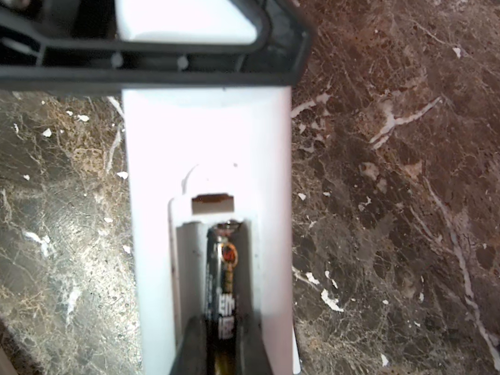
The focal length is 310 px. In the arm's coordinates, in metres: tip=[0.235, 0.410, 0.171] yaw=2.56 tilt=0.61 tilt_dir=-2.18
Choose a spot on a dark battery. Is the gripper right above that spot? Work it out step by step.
Dark battery: at (222, 258)
Spot straight below the gripper: (211, 252)
Offset right in the image ≈ 0.002 m
Offset up in the image ≈ 0.023 m
Image right, in the arm's axes = (cos(yaw), sin(yaw)) = (cos(2.56), sin(2.56)) = (-0.836, 0.549)
Image up, in the arm's axes = (-sin(yaw), cos(yaw)) = (-0.549, -0.836)
Move = offset right · image right + offset up · image up = 0.002 · (-0.836, 0.549) + 0.023 · (-0.549, -0.836) = (-0.014, -0.018) m
Target = tip + move = (0.235, 0.410) + (-0.014, -0.018) = (0.221, 0.392) m
Length of the move = √((-0.014)² + (-0.018)²) = 0.023 m
Lined up (within 0.02 m)? 0.023 ≥ 0.02, so no
